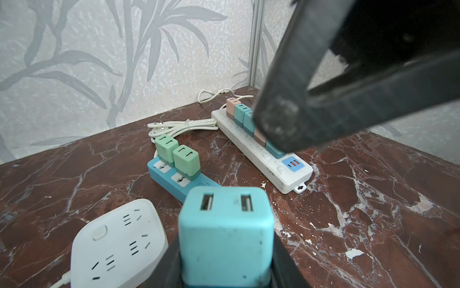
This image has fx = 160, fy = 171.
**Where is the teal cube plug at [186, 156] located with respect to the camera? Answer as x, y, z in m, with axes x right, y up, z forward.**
(-0.070, -0.020, 0.261)

